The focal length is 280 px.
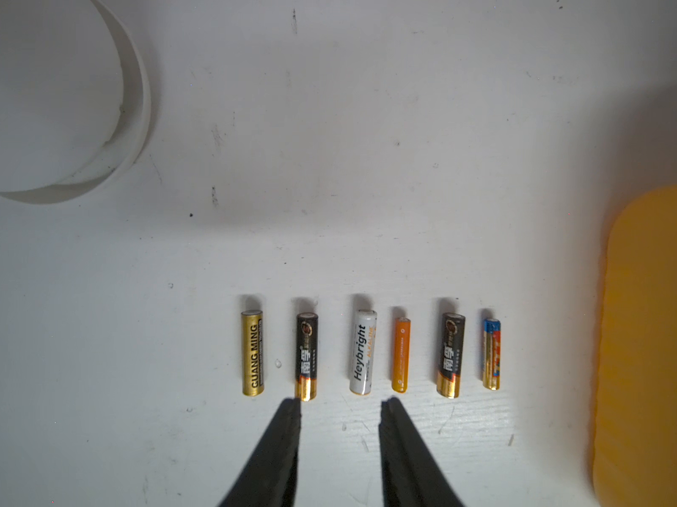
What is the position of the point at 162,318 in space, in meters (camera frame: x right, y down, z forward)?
(-0.115, 0.040, 0.188)

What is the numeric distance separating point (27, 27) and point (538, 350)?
0.34 m

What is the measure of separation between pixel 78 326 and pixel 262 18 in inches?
8.74

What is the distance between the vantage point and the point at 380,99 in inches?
7.33

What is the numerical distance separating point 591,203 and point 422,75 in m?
0.14

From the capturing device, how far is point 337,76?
0.18 metres

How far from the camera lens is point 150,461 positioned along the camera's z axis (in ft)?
0.63

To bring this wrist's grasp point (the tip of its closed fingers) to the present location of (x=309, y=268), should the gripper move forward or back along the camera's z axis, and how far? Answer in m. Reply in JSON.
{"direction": "forward", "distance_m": 0.093}

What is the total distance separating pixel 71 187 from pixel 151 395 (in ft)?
0.44

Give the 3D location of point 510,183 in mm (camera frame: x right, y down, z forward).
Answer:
(116, -44, 190)

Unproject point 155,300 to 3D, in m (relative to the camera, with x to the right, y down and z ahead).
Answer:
(-0.119, 0.029, 0.188)

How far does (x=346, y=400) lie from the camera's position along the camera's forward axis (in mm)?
193

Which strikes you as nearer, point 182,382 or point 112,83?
point 112,83

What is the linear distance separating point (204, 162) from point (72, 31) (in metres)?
0.08

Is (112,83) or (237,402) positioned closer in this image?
(112,83)

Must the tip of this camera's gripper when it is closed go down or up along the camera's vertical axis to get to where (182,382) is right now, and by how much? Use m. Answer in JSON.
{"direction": "down", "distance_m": 0.030}

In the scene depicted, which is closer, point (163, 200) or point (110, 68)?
point (110, 68)

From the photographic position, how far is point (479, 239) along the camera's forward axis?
7.52 inches

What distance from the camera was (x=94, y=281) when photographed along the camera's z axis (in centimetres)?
18.7

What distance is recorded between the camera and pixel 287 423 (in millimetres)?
81

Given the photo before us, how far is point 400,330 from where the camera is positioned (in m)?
0.18

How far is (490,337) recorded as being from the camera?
0.610 feet

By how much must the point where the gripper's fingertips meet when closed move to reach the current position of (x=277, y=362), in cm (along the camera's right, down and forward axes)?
(-4.2, 1.9, 9.5)

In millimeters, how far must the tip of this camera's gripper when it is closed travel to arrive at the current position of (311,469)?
133

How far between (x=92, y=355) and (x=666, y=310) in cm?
33.1
